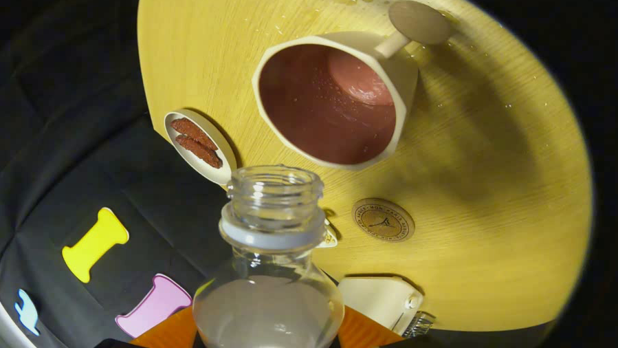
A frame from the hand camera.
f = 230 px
Is the surface at x=135, y=300 nearer the camera than the uncapped bottle seen at x=269, y=296 is? Return a boolean.
False
Is the surface at x=176, y=252 nearer the camera than the surface at x=207, y=128 is? Return a boolean.
False
Is the surface at x=180, y=97 nearer the camera than the surface at x=150, y=311 is? Return a boolean.
True
Is the surface at x=133, y=184 nearer the camera than the surface at x=335, y=221 is? Return a boolean.
False
